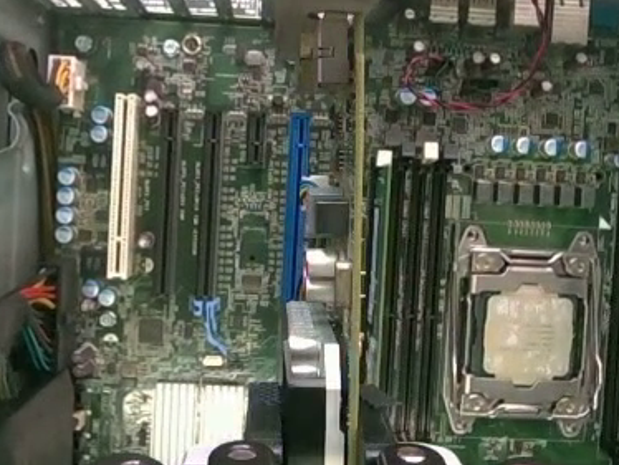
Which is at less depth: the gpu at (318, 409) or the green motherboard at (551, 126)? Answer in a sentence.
Of the two, the gpu at (318, 409) and the green motherboard at (551, 126), the one nearest the camera is the gpu.
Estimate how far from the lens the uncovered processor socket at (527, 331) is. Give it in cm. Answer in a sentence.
In this image, the depth of the uncovered processor socket at (527, 331) is roughly 32.2 cm.
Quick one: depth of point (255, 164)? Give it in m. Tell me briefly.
Point (255, 164) has a depth from the camera of 0.311 m.
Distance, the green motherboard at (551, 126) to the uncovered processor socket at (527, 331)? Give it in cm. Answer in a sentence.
The estimated distance from the uncovered processor socket at (527, 331) to the green motherboard at (551, 126) is 10.1 cm.
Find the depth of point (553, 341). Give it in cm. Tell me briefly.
Along the camera's viewing axis, point (553, 341) is 32.3 cm out.
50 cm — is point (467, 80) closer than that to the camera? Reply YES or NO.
YES
